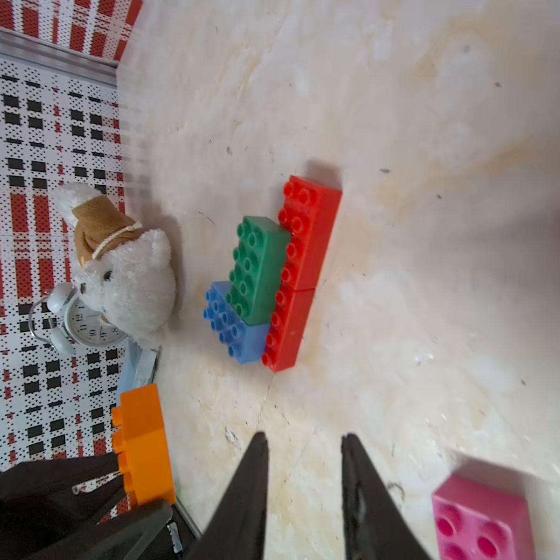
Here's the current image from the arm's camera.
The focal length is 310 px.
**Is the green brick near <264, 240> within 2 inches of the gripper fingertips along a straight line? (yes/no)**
No.

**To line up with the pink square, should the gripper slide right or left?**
right

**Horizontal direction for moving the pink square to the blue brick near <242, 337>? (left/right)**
left

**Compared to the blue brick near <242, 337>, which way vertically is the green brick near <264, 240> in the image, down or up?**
up

